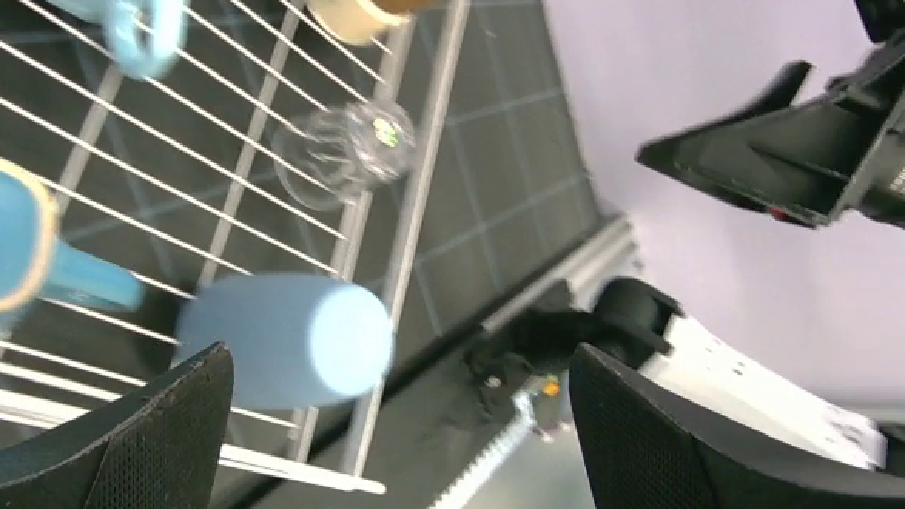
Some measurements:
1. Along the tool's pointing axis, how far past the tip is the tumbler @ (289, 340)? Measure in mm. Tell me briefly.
Along the tool axis, the tumbler @ (289, 340) sits beyond the tool tip by 71 mm.
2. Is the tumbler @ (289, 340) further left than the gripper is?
yes
